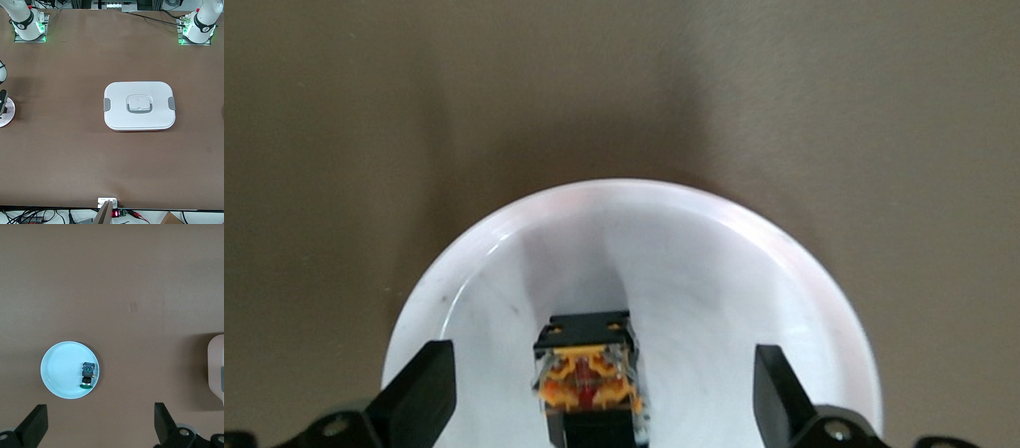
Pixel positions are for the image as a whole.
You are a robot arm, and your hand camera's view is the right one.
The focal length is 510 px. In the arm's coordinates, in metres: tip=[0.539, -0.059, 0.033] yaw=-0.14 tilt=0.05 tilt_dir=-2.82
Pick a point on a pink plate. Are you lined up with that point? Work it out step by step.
Pink plate: pixel (772, 275)
Where the gripper would land: (613, 335)
Error right in the image ≈ 0.057 m
Error up in the image ≈ 0.017 m
Image right, in the arm's axes = (cos(yaw), sin(yaw)) = (cos(-0.14), sin(-0.14)) = (0.990, -0.140)
Image up, in the arm's axes = (-sin(yaw), cos(yaw)) = (0.140, 0.990)
Move = error right · image right + error up · image up = 0.057 · (0.990, -0.140) + 0.017 · (0.140, 0.990) = (0.059, 0.009) m
New position = tip + move = (0.539, -0.059) + (0.059, 0.009) = (0.598, -0.050) m
Length of the move = √(0.059² + 0.009²) = 0.060 m
Lined up (within 0.02 m)? 0.060 ≥ 0.02, so no
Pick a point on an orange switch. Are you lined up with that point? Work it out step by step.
Orange switch: pixel (591, 380)
Where the gripper would land: (613, 335)
Error right in the image ≈ -0.007 m
Error up in the image ≈ -0.013 m
Image right, in the arm's axes = (cos(yaw), sin(yaw)) = (cos(-0.14), sin(-0.14)) = (0.990, -0.140)
Image up, in the arm's axes = (-sin(yaw), cos(yaw)) = (0.140, 0.990)
Move = error right · image right + error up · image up = -0.007 · (0.990, -0.140) + (-0.013) · (0.140, 0.990) = (-0.009, -0.012) m
New position = tip + move = (0.539, -0.059) + (-0.009, -0.012) = (0.530, -0.071) m
Length of the move = √((-0.009)² + (-0.012)²) = 0.015 m
Lined up (within 0.02 m)? 0.015 < 0.02, so yes
